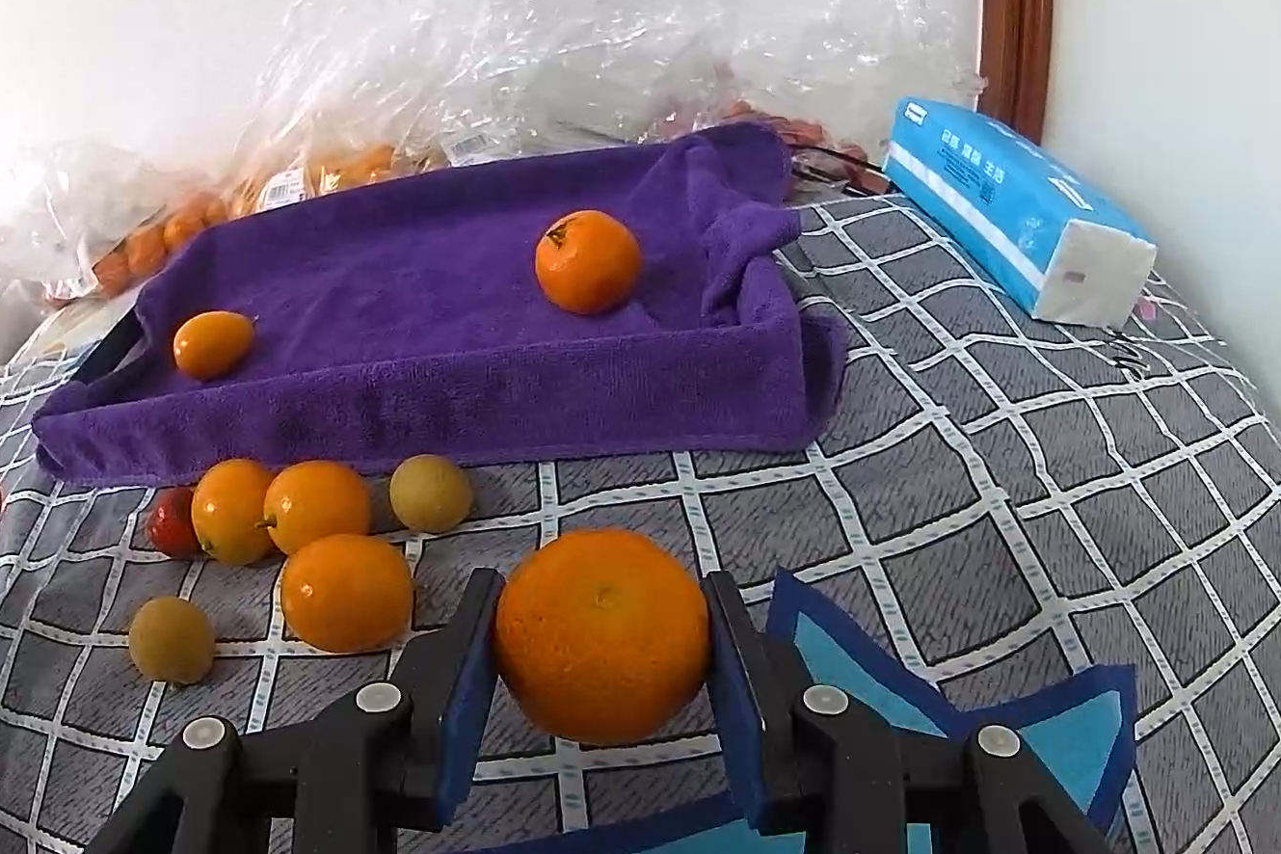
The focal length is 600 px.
<question>In a 1x2 grid whose cells are indexed by decreasing x, which cell contains the blue tissue pack, column 1 or column 0?</question>
<answer>column 0</answer>
<question>First claim: the large orange near (599, 621) is closer to the camera than the blue tissue pack. Second claim: the blue tissue pack is closer to the camera than the large orange near (599, 621). Which should be rejected, the second claim or the first claim?</question>
<answer>the second claim</answer>
<question>Moving the purple towel near (406, 330) away from the photo's centre by pushing: which side is the pusher on, left or right?</question>
<answer>right</answer>
<question>Suppose the purple towel near (406, 330) gets bumped rightward in the photo. Does that move it toward the centre?</question>
<answer>yes</answer>
<question>To stack the blue tissue pack on top of the yellowish fruit near (427, 491), which way across the picture must the blue tissue pack be moved, left or right?</question>
<answer>left</answer>
